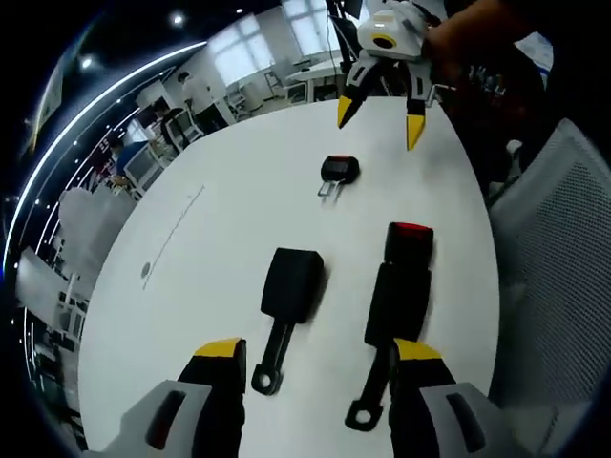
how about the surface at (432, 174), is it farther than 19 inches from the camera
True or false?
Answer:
false
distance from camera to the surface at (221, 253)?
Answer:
272 millimetres
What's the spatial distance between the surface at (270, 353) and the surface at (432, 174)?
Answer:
310 millimetres
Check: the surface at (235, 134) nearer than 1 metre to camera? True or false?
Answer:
true
